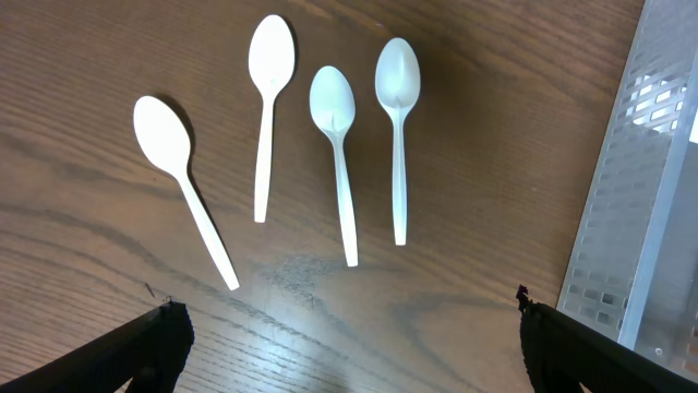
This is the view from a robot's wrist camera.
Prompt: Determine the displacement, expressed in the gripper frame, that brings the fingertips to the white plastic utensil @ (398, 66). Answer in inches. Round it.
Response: 2 inches right, 2 inches up, 9 inches forward

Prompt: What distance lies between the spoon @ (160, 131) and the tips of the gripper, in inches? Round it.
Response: 10 inches

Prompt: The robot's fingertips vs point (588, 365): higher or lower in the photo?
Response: higher

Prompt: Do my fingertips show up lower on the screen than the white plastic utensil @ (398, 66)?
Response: yes

